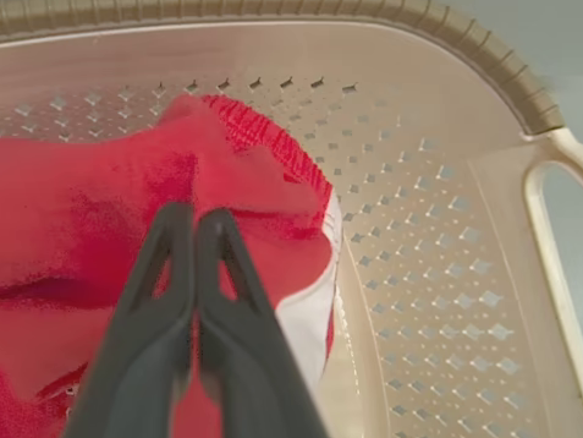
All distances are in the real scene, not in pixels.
pixel (490, 6) → pixel (364, 26) length	11.8 centimetres
pixel (479, 357) → pixel (455, 436) length	3.1 centimetres
pixel (150, 20) → pixel (59, 45) length	3.2 centimetres
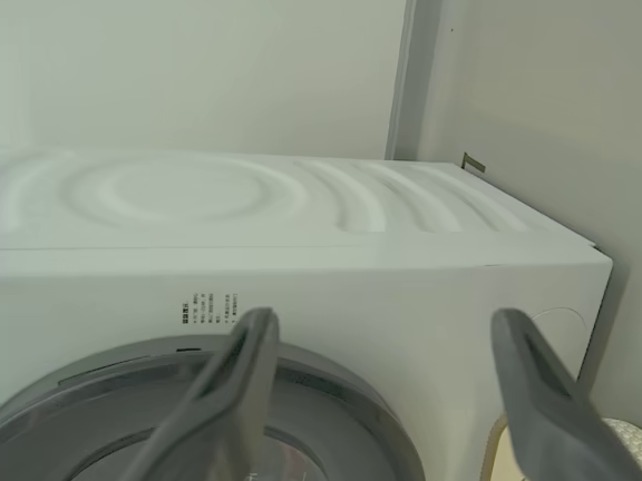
pixel (30, 104) → pixel (126, 287) length	62.5 centimetres
pixel (623, 408) → pixel (340, 401) length	34.2 centimetres
pixel (370, 316) → pixel (336, 105) length	61.0 centimetres
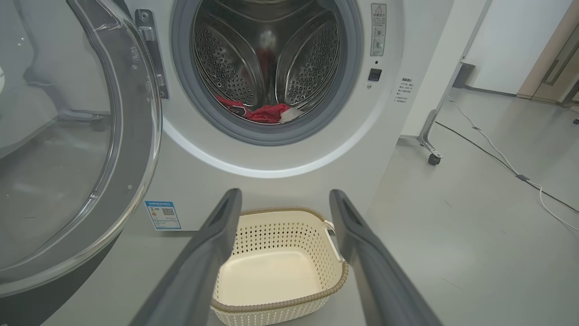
pixel (163, 228) → pixel (479, 141) length	185.4 centimetres
pixel (377, 56) → pixel (423, 284) length	57.0 centimetres
pixel (304, 222) → pixel (351, 41) length	40.2 centimetres
